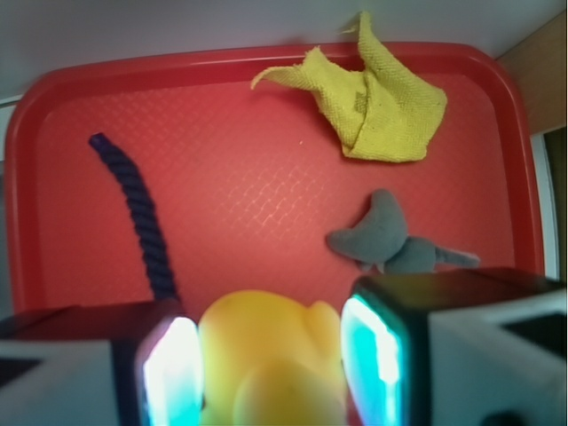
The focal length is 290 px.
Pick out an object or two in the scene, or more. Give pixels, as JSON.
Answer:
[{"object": "yellow duck", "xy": [271, 359]}]

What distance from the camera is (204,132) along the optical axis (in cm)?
22.7

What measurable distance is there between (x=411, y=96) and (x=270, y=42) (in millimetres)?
113

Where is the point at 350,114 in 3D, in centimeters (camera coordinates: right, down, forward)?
(5.6, -7.1, 20.2)

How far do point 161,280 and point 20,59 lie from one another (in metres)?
0.211

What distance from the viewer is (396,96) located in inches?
8.21

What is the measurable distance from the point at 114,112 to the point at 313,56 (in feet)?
0.520

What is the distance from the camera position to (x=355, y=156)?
217mm

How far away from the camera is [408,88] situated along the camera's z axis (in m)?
0.201

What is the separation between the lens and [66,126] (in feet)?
0.740

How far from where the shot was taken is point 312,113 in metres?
0.230

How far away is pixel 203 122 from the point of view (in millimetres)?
228

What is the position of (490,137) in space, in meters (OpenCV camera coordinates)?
(0.184, -0.067, 0.231)

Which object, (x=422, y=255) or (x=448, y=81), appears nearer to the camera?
(x=422, y=255)

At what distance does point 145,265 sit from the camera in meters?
0.221

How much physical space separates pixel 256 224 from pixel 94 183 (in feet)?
0.429
